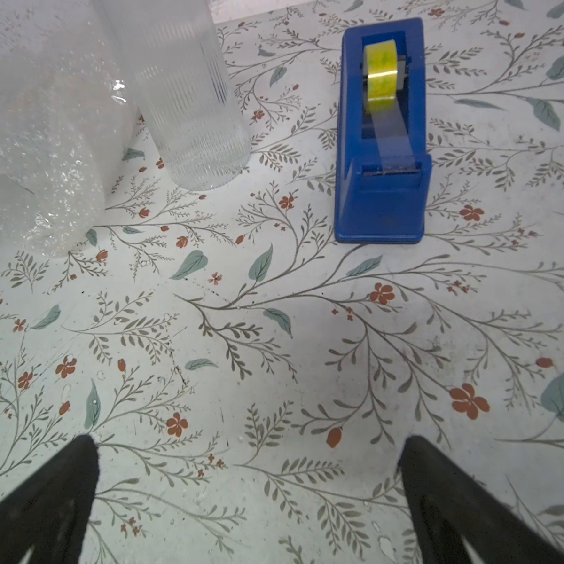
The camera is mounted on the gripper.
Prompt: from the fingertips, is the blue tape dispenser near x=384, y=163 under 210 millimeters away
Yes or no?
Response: yes

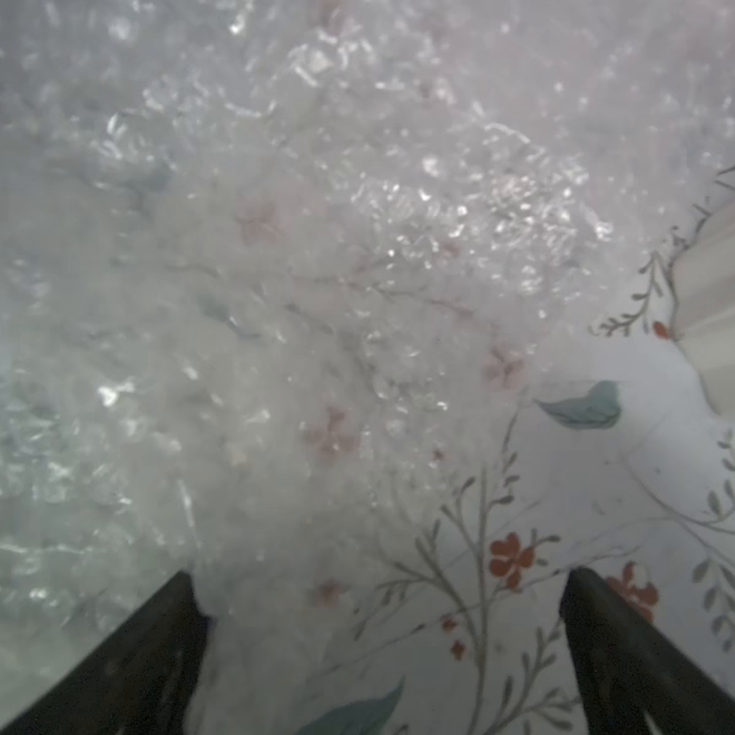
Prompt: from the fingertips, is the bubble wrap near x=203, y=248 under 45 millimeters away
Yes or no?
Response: no

